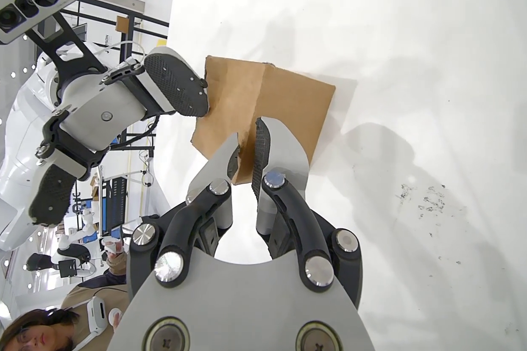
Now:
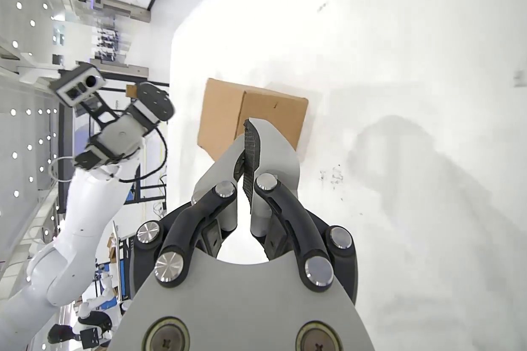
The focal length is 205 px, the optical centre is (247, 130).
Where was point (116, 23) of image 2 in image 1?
out of view
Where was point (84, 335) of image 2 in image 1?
[62, 265]
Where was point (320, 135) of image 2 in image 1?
[416, 138]
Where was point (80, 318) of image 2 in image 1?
[59, 249]
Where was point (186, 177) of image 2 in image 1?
[178, 137]
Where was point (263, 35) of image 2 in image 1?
out of view
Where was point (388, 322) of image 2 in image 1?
out of view
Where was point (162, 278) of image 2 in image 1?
on the gripper
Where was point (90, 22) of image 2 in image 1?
out of view
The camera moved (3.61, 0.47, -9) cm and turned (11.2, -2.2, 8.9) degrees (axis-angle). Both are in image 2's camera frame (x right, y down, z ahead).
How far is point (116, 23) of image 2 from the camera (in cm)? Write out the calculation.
Same point in image 1: out of view, so can't triangulate
Estimated depth ~ 398.9 cm
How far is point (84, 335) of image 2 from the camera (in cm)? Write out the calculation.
Same point in image 1: (62, 265)
Lens distortion: too large to triangulate
Estimated depth ~ 165.2 cm
